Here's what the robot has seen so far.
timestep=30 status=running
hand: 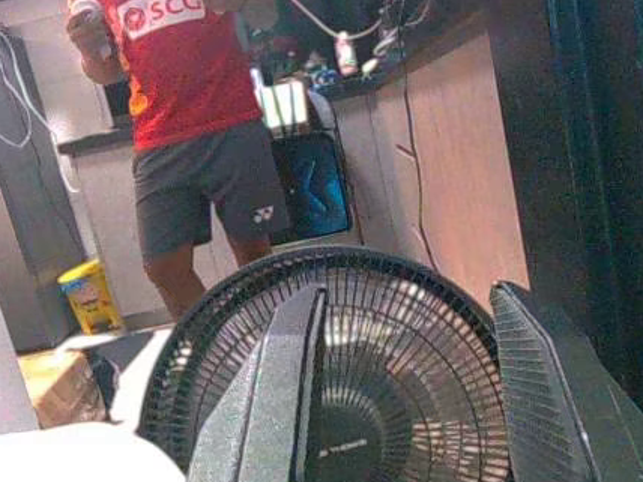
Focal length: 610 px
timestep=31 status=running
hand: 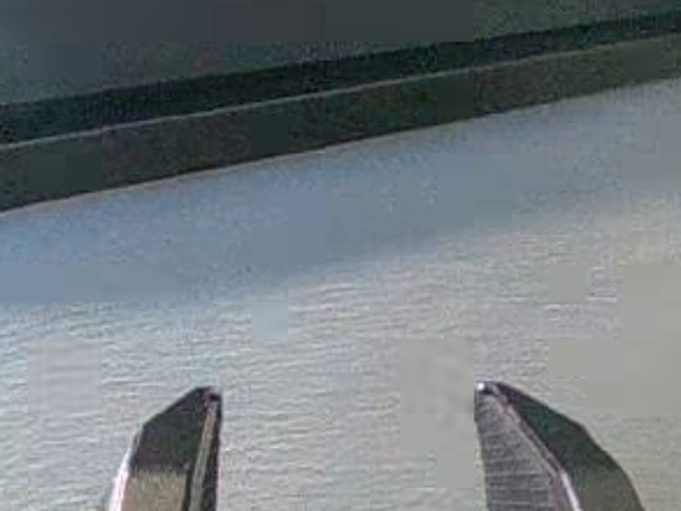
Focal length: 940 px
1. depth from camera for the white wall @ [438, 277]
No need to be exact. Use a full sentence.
The camera sees the white wall @ [438, 277] at a depth of 0.46 m.
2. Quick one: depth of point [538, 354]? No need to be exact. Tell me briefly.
Point [538, 354] sits 0.49 m from the camera.
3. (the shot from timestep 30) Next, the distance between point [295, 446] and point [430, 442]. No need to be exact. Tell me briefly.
The straight-line distance between point [295, 446] and point [430, 442] is 0.46 m.
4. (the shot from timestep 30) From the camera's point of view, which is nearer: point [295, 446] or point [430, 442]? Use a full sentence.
Point [295, 446] and point [430, 442] differ in depth, and the closer of them is point [295, 446].
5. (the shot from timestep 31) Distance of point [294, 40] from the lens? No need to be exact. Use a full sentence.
The estimated depth of point [294, 40] from the camera is 0.42 m.
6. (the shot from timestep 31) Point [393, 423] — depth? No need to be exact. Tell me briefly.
Looking through the camera, point [393, 423] is about 0.44 m away.
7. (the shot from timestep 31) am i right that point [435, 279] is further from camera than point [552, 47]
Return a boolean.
false
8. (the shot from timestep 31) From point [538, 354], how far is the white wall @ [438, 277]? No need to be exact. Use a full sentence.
The distance separating point [538, 354] and the white wall @ [438, 277] is roughly 0.08 m.
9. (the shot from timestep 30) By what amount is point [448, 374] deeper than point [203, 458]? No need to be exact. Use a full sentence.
The offset in depth of point [448, 374] relative to point [203, 458] is 0.43 m.
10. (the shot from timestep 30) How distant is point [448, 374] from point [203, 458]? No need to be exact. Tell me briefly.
From point [203, 458] to point [448, 374] it is 0.45 m.
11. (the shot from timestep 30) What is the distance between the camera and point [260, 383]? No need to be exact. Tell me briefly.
Looking through the camera, point [260, 383] is about 0.08 m away.
